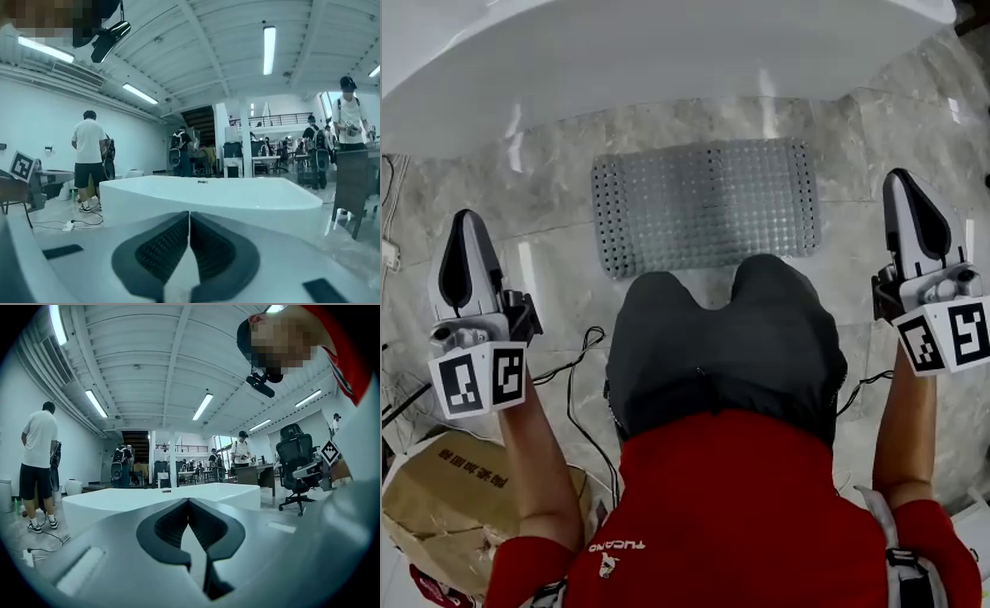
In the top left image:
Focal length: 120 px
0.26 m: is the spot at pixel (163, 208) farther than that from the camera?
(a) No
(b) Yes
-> b
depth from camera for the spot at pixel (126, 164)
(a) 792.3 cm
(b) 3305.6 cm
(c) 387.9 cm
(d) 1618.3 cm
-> c
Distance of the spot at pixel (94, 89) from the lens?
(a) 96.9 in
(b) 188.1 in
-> a
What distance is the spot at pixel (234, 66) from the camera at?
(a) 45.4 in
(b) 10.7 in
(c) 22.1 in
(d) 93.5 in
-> d
